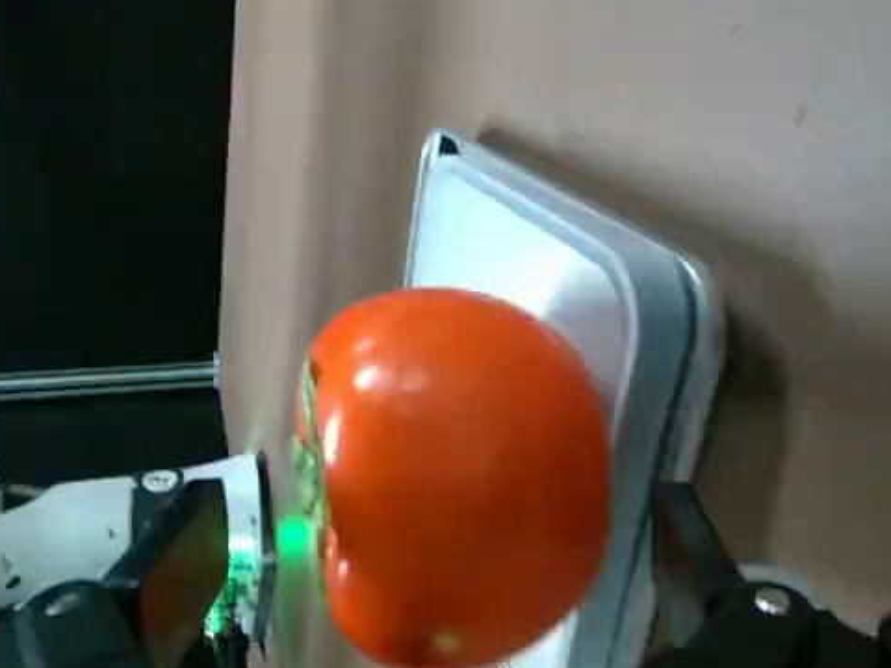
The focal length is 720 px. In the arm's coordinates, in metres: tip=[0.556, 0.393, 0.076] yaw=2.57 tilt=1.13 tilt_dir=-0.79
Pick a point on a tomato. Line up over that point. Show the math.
Tomato: at (457, 422)
Going straight down, the gripper lands at: (443, 486)
Offset right in the picture ≈ 0.020 m
Offset up in the picture ≈ 0.017 m
Picture right, in the arm's axes = (cos(yaw), sin(yaw)) = (cos(2.57), sin(2.57)) = (-0.841, 0.541)
Picture up, in the arm's axes = (-sin(yaw), cos(yaw)) = (-0.541, -0.841)
Move = offset right * picture right + offset up * picture up = 0.020 * (-0.841, 0.541) + 0.017 * (-0.541, -0.841) = (-0.026, -0.003) m
Goal = tip + move = (0.556, 0.393) + (-0.026, -0.003) = (0.530, 0.390) m
Distance to move = sqrt((-0.026)^2 + (-0.003)^2) = 0.026 m
Lined up already (within 0.02 m)? 0.026 >= 0.02, so no
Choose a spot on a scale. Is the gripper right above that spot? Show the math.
Scale: at (500, 231)
Going straight down, the gripper lands at: (443, 486)
Offset right in the picture ≈ -0.050 m (as if seen from straight overhead; perspective puts the point's pixel right of the landing spot)
Offset up in the picture ≈ 0.061 m
Picture right, in the arm's axes = (cos(yaw), sin(yaw)) = (cos(2.57), sin(2.57)) = (-0.841, 0.541)
Picture up, in the arm's axes = (-sin(yaw), cos(yaw)) = (-0.541, -0.841)
Move = offset right * picture right + offset up * picture up = -0.050 * (-0.841, 0.541) + 0.061 * (-0.541, -0.841) = (0.009, -0.078) m
Goal = tip + move = (0.556, 0.393) + (0.009, -0.078) = (0.565, 0.315) m
Distance to move = sqrt(0.009^2 + (-0.078)^2) = 0.079 m
Lined up (within 0.02 m)? 0.079 >= 0.02, so no
